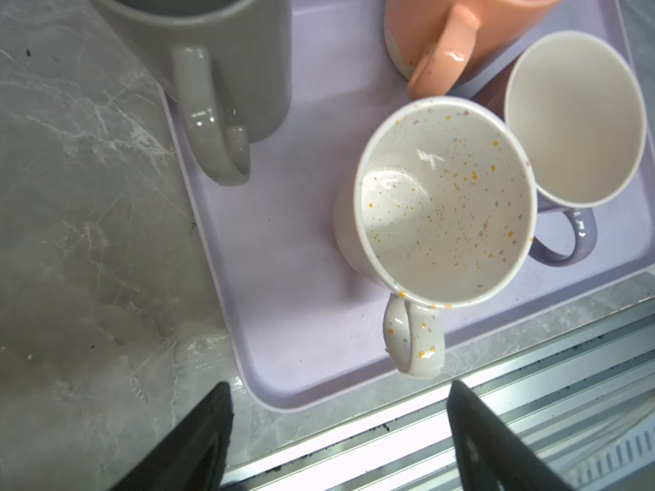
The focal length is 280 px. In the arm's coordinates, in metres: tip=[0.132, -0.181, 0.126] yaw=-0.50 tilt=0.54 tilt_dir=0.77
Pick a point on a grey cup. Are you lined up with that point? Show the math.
Grey cup: at (212, 48)
Going straight down, the gripper lands at: (311, 321)
Offset right in the image ≈ -0.044 m
Offset up in the image ≈ 0.117 m
Image right, in the arm's axes = (cos(yaw), sin(yaw)) = (cos(-0.50), sin(-0.50)) = (0.878, -0.479)
Image up, in the arm's axes = (-sin(yaw), cos(yaw)) = (0.479, 0.878)
Move = offset right × image right + offset up × image up = -0.044 × (0.878, -0.479) + 0.117 × (0.479, 0.878) = (0.017, 0.124) m
Target = tip + move = (0.132, -0.181) + (0.017, 0.124) = (0.149, -0.057) m
Length of the move = √(0.017² + 0.124²) = 0.125 m
Lined up (within 0.02 m)? 0.125 ≥ 0.02, so no
